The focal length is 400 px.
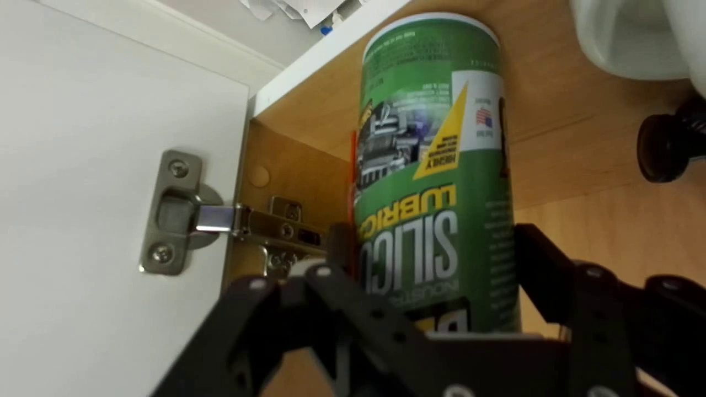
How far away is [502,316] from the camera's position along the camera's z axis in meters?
0.133

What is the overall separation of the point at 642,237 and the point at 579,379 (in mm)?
312

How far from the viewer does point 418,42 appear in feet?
0.526

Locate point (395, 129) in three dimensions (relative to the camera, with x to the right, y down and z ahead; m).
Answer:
(0.015, -0.027, 0.153)

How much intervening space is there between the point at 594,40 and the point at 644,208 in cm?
22.9

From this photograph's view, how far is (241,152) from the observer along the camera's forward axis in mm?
244

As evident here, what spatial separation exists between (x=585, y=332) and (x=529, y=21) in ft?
0.444

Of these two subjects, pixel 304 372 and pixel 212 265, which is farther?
pixel 304 372

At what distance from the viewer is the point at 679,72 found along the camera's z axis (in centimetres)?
16.7

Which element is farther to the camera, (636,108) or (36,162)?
(636,108)

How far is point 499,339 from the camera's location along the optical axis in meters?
0.095

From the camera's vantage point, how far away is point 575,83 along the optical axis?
0.210 m

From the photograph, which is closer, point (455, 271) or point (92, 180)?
point (455, 271)

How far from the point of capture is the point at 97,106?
0.648 feet

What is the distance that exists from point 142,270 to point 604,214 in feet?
1.154

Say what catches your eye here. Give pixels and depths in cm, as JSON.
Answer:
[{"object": "white container", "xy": [635, 44], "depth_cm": 16.1}, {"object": "can", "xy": [436, 127], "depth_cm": 14.8}]

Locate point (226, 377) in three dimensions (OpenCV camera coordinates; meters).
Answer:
(-0.026, 0.036, 0.081)

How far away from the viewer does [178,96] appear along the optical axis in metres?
0.225
